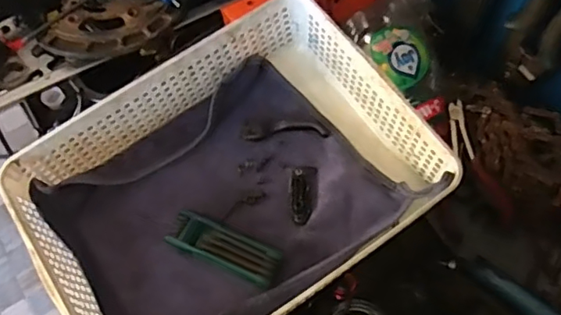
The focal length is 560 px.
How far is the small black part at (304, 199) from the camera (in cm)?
53.9
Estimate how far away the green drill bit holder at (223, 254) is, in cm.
52.4
